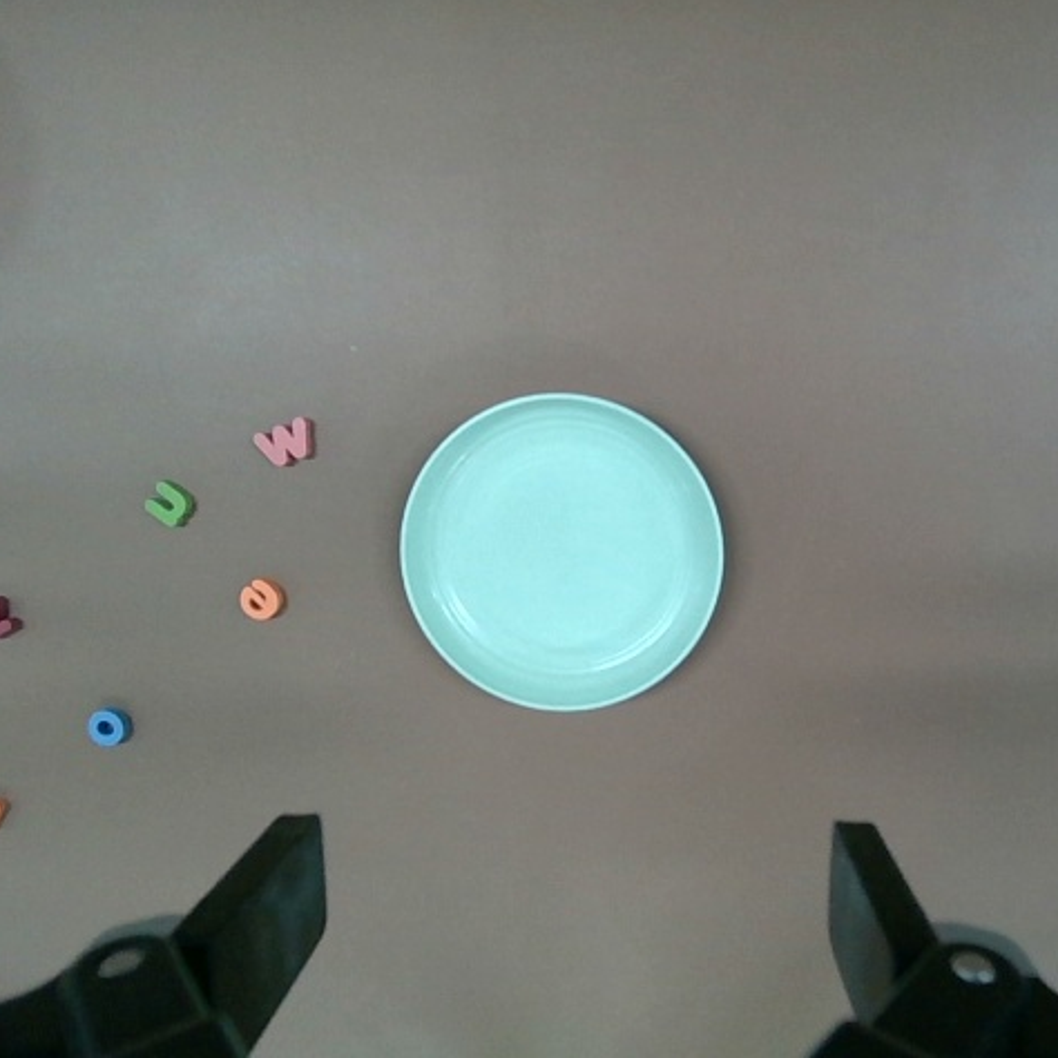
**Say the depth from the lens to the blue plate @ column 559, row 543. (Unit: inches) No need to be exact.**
22 in.

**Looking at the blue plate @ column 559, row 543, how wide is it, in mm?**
198 mm.

